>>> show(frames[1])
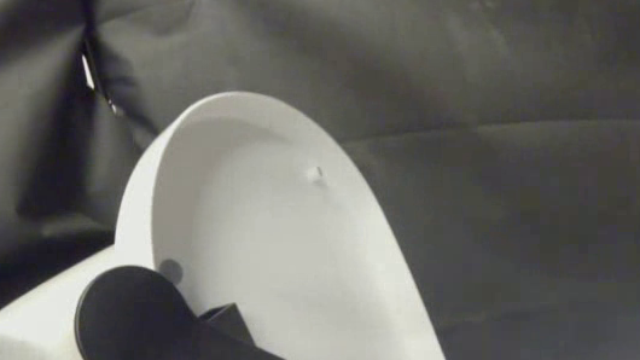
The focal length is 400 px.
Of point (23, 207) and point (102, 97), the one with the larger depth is point (102, 97).
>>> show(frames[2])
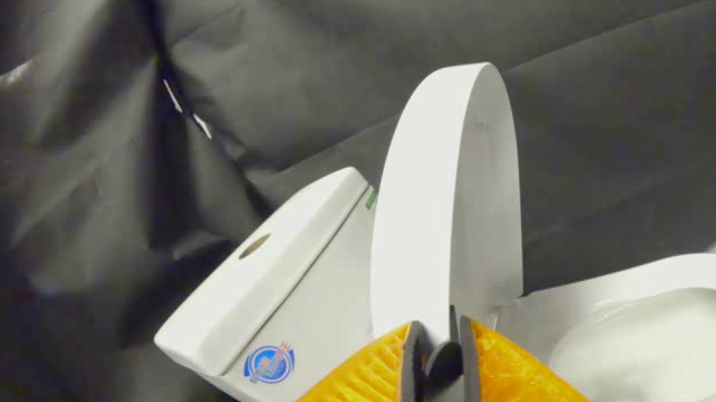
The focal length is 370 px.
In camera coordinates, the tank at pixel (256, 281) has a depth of 31 cm.
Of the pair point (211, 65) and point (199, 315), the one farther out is point (211, 65).
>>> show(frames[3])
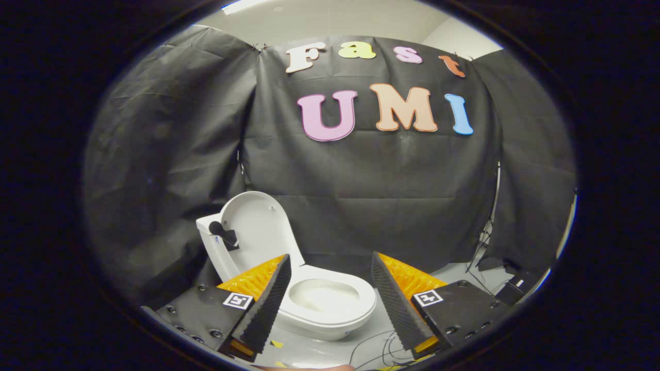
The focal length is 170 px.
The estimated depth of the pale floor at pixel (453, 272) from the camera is 81 cm.
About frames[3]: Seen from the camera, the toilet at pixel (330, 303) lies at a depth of 51 cm.
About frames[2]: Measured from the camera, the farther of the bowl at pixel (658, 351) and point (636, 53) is point (636, 53).
